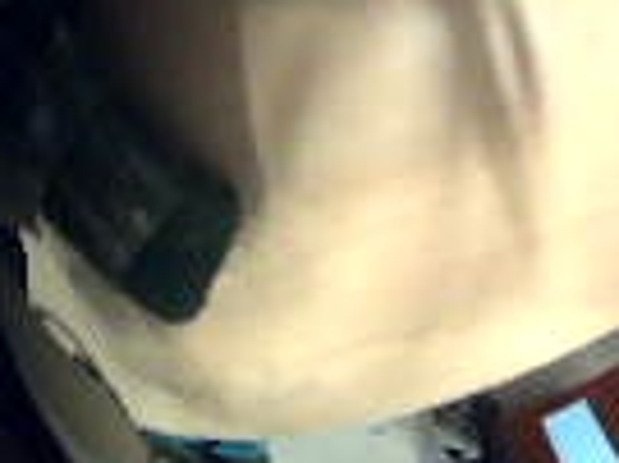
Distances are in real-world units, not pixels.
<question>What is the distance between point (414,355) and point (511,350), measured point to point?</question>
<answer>3.0 centimetres</answer>
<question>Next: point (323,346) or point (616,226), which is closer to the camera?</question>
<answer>point (616,226)</answer>
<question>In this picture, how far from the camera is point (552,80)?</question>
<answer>4.7 centimetres</answer>
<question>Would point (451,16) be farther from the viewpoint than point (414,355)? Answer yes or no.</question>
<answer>no</answer>
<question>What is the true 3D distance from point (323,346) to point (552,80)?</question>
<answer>9.1 centimetres</answer>
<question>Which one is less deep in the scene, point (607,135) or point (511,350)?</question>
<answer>point (607,135)</answer>
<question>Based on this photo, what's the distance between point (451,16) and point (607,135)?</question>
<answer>4.2 centimetres</answer>
